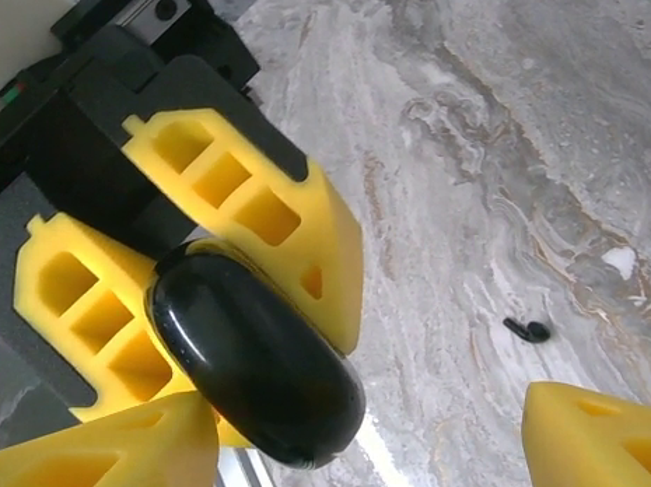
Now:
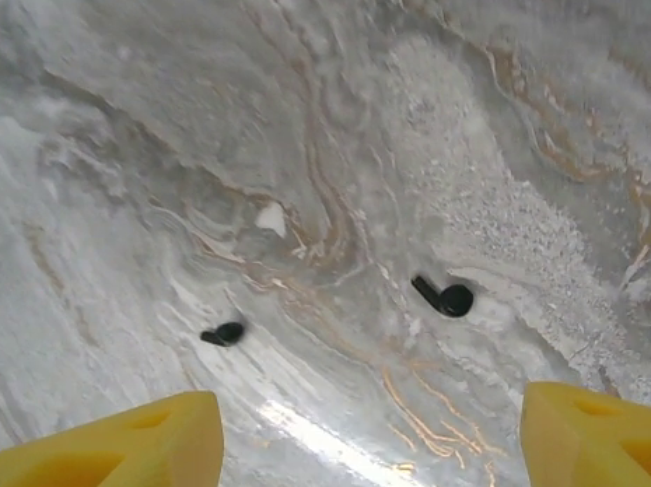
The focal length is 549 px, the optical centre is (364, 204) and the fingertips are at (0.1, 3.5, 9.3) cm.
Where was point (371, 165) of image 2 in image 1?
out of view
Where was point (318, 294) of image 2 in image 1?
[641, 343]
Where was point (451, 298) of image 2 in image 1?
out of view
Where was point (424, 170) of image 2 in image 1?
out of view
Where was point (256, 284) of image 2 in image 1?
[579, 305]
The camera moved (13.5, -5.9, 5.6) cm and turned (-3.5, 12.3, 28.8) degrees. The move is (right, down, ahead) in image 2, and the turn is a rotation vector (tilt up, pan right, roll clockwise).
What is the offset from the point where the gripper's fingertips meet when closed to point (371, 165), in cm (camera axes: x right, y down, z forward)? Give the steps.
Match in image 1: out of view, so can't triangulate
Depth by eye ≈ 29.7 cm
Right of the camera = (x - centre x) * depth / focal length = (371 - 364) * 29.7 / 549 = 0.4 cm
Down from the camera = (y - centre y) * depth / focal length = (165 - 204) * 29.7 / 549 = -2.1 cm
From the fingertips = (right, down, depth) - fingertips = (0.4, -2.1, 29.7) - (0.1, 3.5, 9.3) = (0.3, -5.6, 20.4) cm
Between the fingers? no
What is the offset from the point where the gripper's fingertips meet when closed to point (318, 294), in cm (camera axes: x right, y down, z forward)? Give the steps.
Match in image 1: (641, 343)
Lens distortion: small
With the camera's turn undone = (641, 343) rotated by (3.5, -12.3, -28.8) degrees = (530, 190)
Disparity in x = 530 - 318 = 212 px
Pixels from centre = 530 - 364 = 166 px
Depth = (focal length * move right - pixels from centre * move ahead) / disparity = (549 * 13.5 - 166 * 5.6) / 212 = (7411.5 - 929.6) / 212 = 6481.9 / 212 = 30.6 cm
Right of the camera = (x - centre x) * depth / focal length = (318 - 364) * 30.6 / 549 = -2.6 cm
Down from the camera = (y - centre y) * depth / focal length = (294 - 204) * 30.6 / 549 = 5.0 cm
From the fingertips = (right, down, depth) - fingertips = (-2.6, 5.0, 30.6) - (0.1, 3.5, 9.3) = (-2.7, 1.5, 21.3) cm
Between the fingers? no
